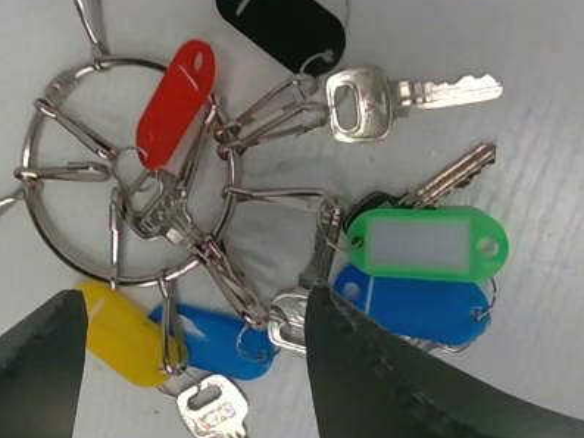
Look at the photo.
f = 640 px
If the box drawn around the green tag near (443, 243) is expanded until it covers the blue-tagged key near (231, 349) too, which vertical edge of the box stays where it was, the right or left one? right
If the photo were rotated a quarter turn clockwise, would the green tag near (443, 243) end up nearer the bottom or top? bottom
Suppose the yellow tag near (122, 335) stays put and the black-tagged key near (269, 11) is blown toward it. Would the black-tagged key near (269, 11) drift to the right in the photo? no
